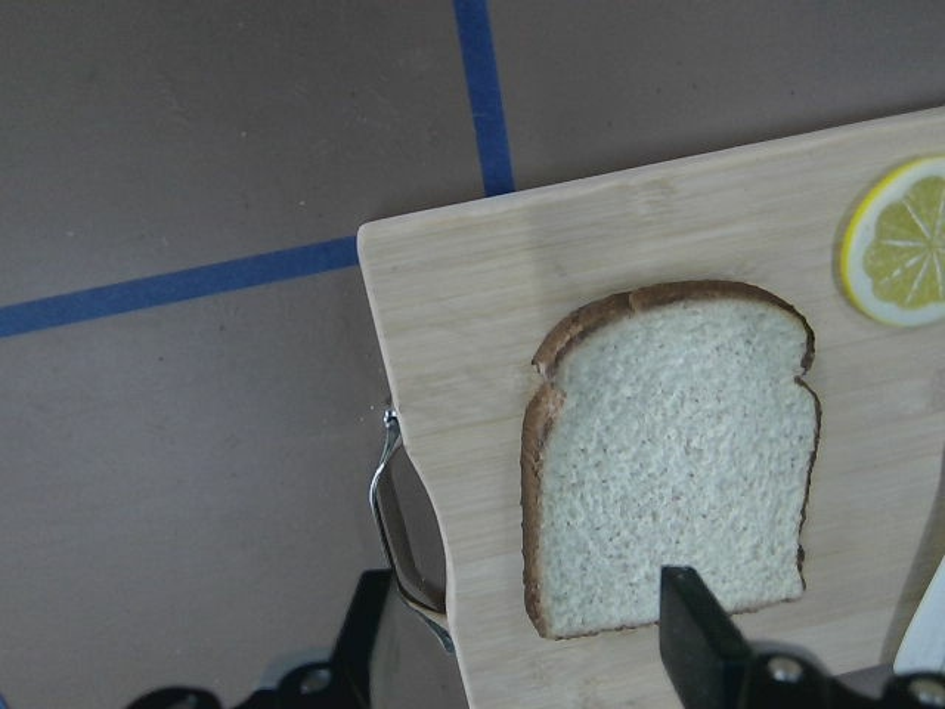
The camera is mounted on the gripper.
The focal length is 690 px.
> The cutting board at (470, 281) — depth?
Approx. 22.1 cm.
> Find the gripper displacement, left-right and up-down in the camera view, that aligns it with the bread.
Right: 5.5 cm / up: 2.3 cm.
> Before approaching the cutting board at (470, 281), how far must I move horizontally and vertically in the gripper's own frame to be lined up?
Left: 1.4 cm / up: 7.4 cm.
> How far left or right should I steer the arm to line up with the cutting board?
Left: 1.4 cm.
